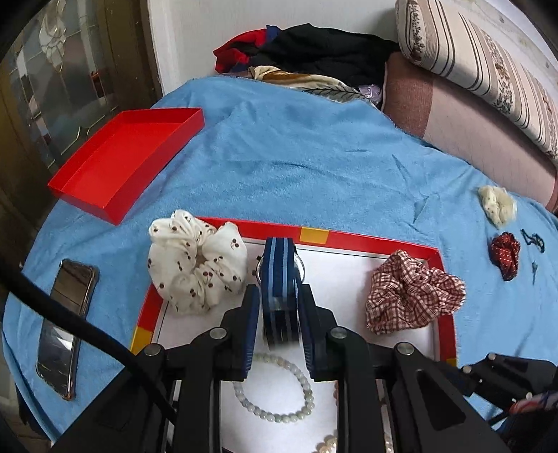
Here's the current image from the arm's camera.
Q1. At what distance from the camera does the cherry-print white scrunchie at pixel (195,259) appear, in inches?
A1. roughly 6.1 inches

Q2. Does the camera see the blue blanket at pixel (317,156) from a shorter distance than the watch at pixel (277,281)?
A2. no

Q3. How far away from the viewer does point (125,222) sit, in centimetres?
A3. roughly 21.5 centimetres

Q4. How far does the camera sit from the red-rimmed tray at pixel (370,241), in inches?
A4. roughly 7.5 inches

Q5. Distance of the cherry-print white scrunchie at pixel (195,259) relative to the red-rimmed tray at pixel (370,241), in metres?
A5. roughly 0.153 metres

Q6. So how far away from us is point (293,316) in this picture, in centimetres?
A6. roughly 12.1 centimetres

